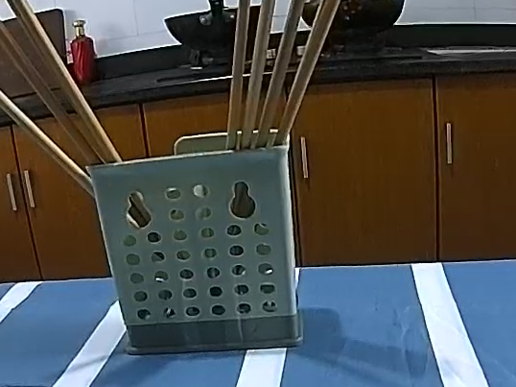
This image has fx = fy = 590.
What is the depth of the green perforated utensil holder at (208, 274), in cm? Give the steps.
True size ~ 13.0 cm
Opposite edges: (106, 251), (293, 236)
Size in pixels = sqrt((293 - 106)**2 + (251 - 236)**2) = 188 px
Depth = focal length * true size / size in pixels = 590 * 13.0 / 188 = 40.8 cm
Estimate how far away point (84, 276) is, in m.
1.66
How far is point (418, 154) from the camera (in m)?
1.50
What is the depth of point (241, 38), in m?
0.32
